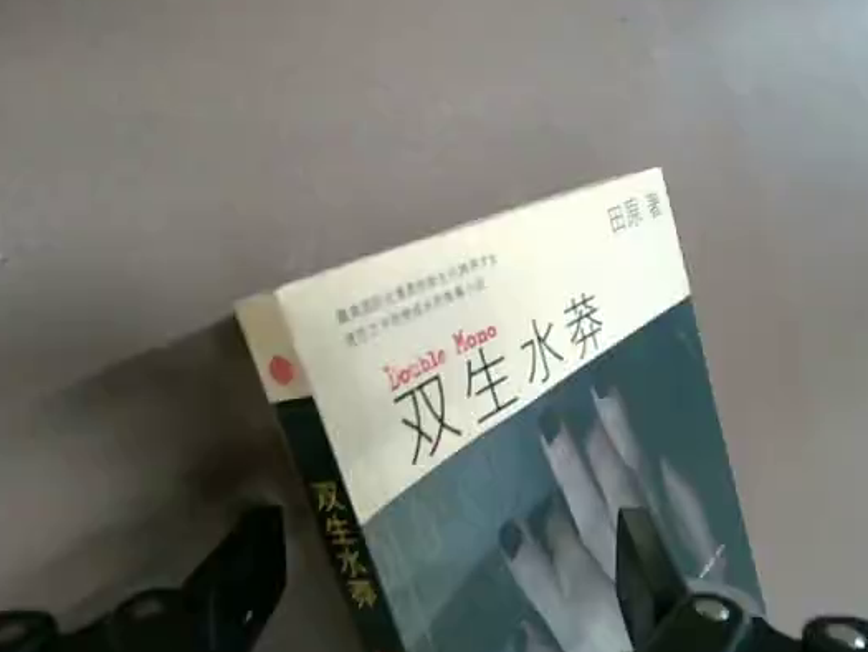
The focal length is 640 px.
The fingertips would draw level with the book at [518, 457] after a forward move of 0.5 in.
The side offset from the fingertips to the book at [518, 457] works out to 0.6 in to the right.
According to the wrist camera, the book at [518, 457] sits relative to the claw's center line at 0.5 in up.
